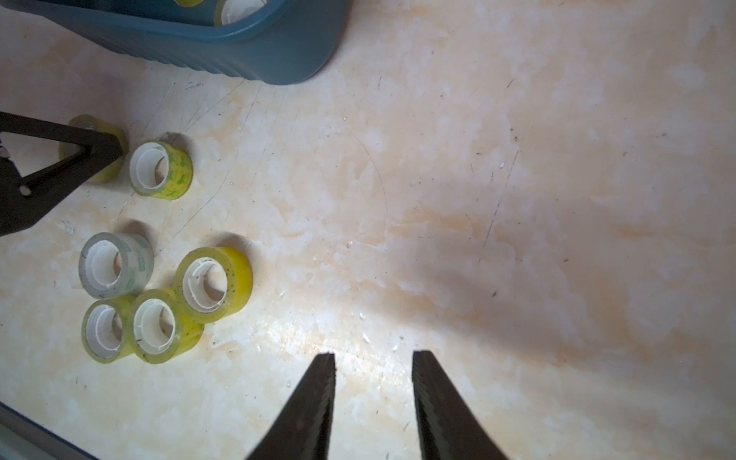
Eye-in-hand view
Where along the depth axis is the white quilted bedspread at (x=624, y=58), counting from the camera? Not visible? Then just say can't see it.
can't see it

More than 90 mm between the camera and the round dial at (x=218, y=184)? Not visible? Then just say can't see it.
can't see it

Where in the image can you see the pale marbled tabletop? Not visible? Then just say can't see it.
(x=518, y=199)

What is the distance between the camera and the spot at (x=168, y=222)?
205 mm.

